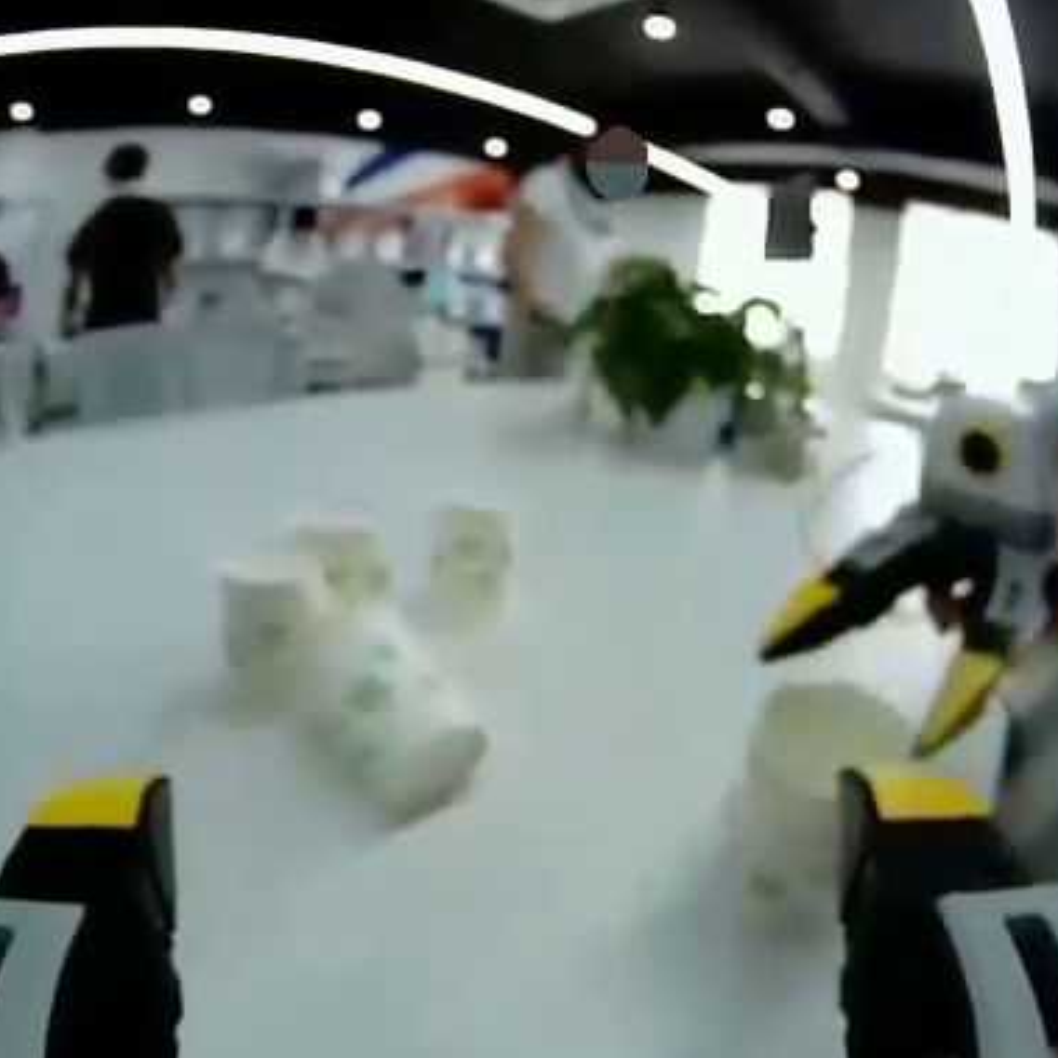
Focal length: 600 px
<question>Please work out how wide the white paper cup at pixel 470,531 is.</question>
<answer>about 0.057 m</answer>
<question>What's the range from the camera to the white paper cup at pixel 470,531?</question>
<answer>about 0.394 m</answer>
